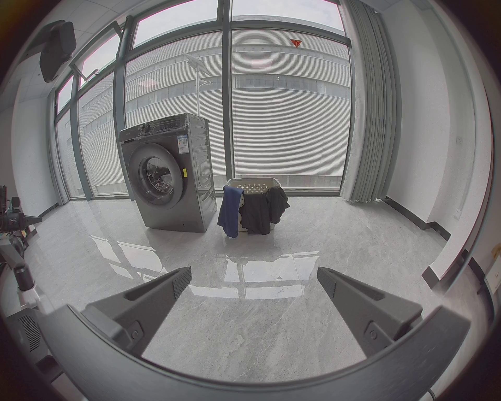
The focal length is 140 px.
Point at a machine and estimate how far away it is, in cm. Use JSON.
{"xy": [166, 152], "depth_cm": 72.1}
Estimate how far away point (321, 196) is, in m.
1.616
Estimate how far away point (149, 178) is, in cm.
89.2
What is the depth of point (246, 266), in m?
0.730
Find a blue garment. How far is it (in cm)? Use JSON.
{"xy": [228, 212], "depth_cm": 85.5}
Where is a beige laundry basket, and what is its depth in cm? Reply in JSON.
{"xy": [253, 186], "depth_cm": 111.5}
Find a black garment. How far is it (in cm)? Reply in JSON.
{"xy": [277, 199], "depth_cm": 86.4}
